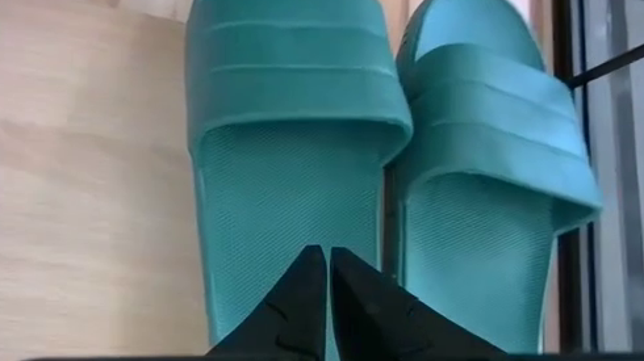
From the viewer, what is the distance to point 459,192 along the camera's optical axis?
229 millimetres

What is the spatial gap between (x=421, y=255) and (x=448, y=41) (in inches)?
4.57

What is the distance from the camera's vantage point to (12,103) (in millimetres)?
198

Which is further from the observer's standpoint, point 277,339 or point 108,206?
point 108,206

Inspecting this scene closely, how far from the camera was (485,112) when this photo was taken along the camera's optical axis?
209 millimetres

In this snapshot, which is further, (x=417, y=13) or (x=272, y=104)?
(x=417, y=13)

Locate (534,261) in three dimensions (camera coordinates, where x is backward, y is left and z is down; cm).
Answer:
(-24.1, -11.6, 4.5)

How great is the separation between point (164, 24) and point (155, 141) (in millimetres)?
66

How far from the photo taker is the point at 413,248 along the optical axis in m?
0.216

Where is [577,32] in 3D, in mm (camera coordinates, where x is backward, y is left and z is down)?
(-358, -205, -119)

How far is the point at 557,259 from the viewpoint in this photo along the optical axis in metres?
0.329

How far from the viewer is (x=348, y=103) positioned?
0.184 metres

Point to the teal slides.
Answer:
[292,127]

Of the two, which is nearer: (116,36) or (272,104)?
(272,104)

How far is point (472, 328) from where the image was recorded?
219 millimetres

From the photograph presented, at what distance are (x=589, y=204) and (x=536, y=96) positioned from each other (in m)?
0.060

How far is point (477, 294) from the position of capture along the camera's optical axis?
0.225 m
